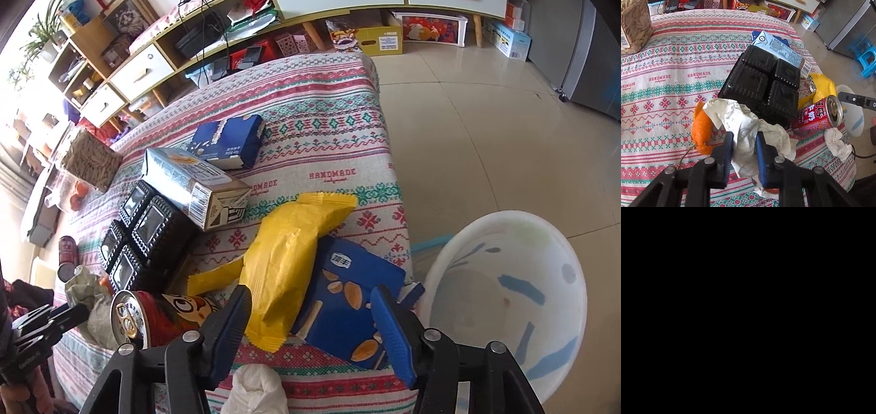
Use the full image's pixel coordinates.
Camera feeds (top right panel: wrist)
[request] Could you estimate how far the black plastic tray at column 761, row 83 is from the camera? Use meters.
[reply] about 0.167 meters
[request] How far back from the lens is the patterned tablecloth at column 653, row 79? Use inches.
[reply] about 6.7 inches
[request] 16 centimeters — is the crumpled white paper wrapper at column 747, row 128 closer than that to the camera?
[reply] yes
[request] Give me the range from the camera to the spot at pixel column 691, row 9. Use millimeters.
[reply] about 635 millimeters
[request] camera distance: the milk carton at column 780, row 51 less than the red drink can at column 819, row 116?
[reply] no
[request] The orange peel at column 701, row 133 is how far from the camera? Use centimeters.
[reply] about 14.2 centimeters
